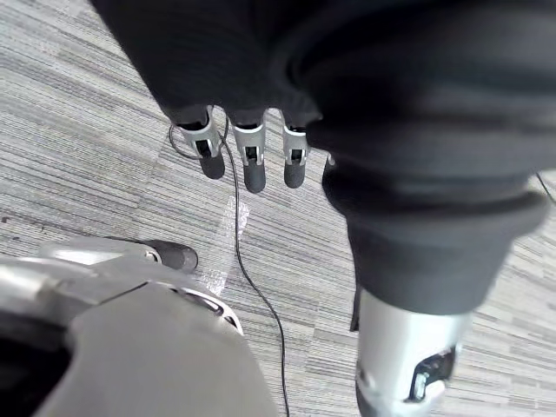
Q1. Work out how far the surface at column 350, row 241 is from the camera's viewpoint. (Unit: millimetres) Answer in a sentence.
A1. The surface at column 350, row 241 sits about 84 millimetres away.

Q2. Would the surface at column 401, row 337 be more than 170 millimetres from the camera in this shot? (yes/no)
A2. No

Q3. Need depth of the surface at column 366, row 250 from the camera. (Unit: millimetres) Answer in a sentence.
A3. The surface at column 366, row 250 sits about 76 millimetres away.

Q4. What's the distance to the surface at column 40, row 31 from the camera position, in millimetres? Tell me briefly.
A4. Approximately 496 millimetres.

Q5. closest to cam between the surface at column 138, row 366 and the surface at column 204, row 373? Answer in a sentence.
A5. The nearer one is the surface at column 138, row 366.

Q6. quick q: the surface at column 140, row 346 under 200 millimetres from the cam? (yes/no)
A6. Yes

